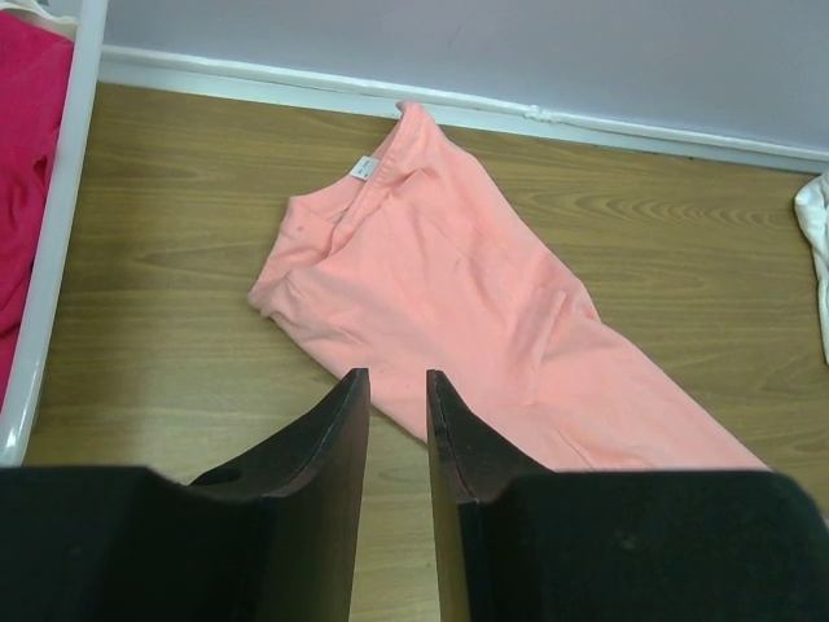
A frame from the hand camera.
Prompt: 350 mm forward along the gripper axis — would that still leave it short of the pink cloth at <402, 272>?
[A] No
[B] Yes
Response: [A]

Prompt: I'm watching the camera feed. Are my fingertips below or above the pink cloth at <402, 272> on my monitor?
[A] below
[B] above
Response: [A]

